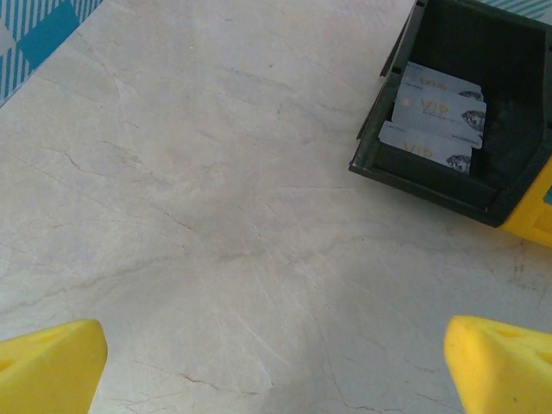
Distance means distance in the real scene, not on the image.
| range the point at (520, 391) to the point at (110, 105) | 329 mm |
| range the point at (534, 186) to the point at (172, 86) | 305 mm |
| range the point at (277, 287) to the point at (469, 95) | 271 mm |
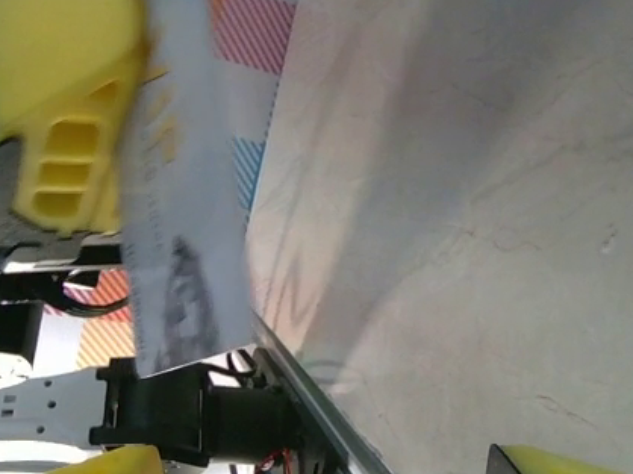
| range the point at (494, 34) to the point at (106, 367) | 348 mm |
| range the point at (580, 365) to the point at (324, 271) | 270 mm |
| range the point at (589, 288) to the point at (551, 55) | 118 mm |
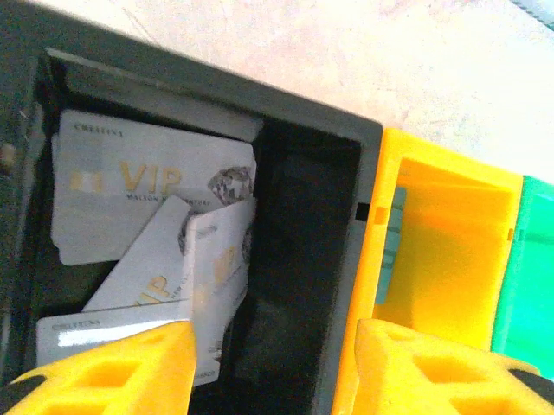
| range the point at (410, 104) to the point at (548, 156) | 241 mm |
| range the point at (130, 71) to the point at (528, 137) | 401 mm |
| range the point at (197, 45) to the point at (198, 273) | 112 mm |
